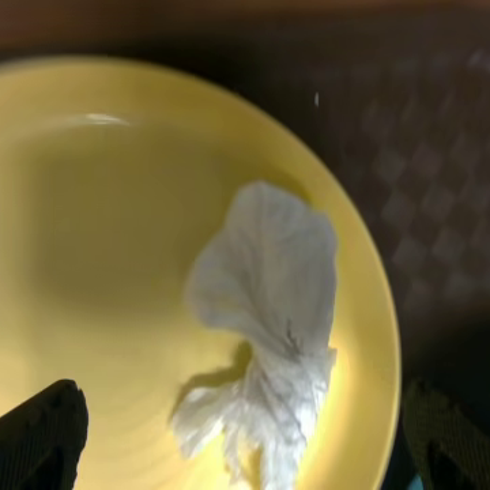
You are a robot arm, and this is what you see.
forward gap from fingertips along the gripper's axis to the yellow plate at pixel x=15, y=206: 6.2 cm
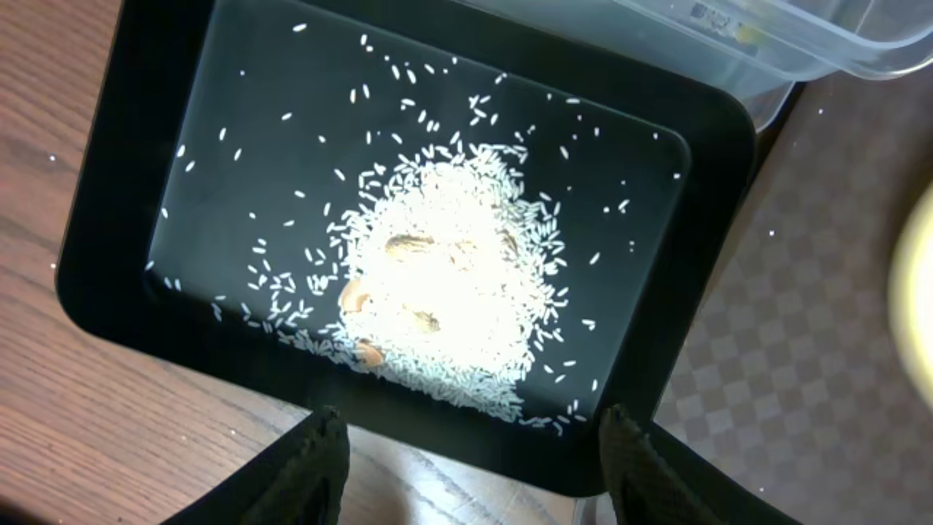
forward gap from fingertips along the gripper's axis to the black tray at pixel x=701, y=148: 15.3 cm
